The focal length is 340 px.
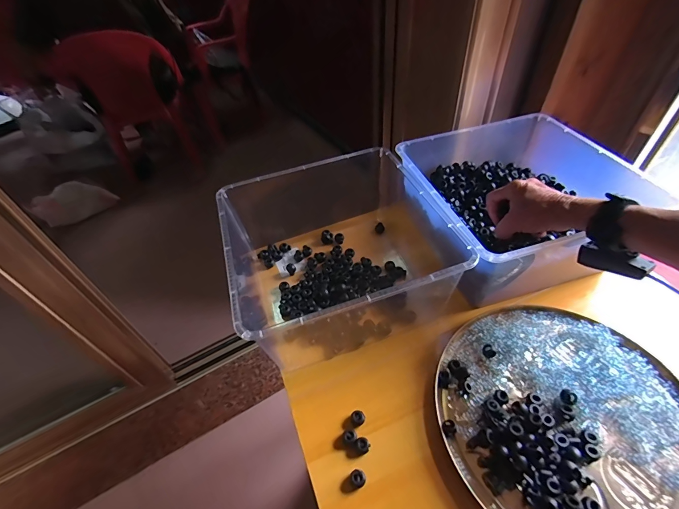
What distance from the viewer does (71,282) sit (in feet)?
2.118

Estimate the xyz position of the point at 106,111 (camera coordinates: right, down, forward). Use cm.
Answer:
(-105.6, -65.1, 154.2)

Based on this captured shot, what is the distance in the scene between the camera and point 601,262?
415 mm

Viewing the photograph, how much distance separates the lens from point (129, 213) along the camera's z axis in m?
1.527

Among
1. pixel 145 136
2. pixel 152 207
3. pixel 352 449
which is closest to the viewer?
pixel 352 449

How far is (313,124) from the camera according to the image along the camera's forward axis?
1679 millimetres

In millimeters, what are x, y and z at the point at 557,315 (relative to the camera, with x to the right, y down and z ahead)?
(316, 88, 493)

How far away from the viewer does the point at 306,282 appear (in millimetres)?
569

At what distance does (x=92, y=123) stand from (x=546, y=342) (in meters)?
2.055

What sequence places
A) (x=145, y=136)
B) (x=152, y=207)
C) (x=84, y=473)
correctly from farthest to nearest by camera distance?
(x=145, y=136) > (x=152, y=207) > (x=84, y=473)

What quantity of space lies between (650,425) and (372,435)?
318mm

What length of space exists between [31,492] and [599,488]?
120.2 centimetres

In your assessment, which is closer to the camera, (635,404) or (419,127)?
(635,404)

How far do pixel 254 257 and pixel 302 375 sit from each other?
0.800 ft

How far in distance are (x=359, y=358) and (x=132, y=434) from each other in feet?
2.608

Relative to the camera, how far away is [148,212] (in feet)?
5.091

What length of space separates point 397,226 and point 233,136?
152.9cm

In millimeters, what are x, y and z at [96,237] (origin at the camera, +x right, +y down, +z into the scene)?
(-1028, -73, 1441)

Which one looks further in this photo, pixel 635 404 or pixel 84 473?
pixel 84 473

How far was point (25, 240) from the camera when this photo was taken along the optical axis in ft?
1.852

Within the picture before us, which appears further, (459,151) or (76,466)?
(76,466)

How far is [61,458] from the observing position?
34.83 inches

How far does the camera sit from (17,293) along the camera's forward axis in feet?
1.974
